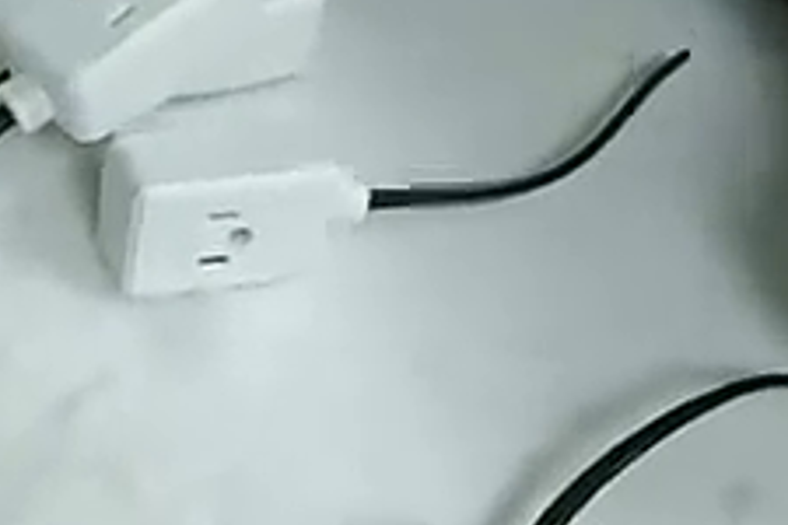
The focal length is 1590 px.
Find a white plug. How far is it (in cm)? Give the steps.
Pixel: (208, 204)
Endpoints: (100, 216), (358, 187)
Size in pixels = √((358 − 100)² + (216 − 187)²) = 260 px
Physical size ≈ 5.3 cm
Depth = focal length × physical size / size in pixels = 1590 × 5.3 / 260 = 32.4 cm
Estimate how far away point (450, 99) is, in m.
0.372
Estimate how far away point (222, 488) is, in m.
0.312
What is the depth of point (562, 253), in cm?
35.7
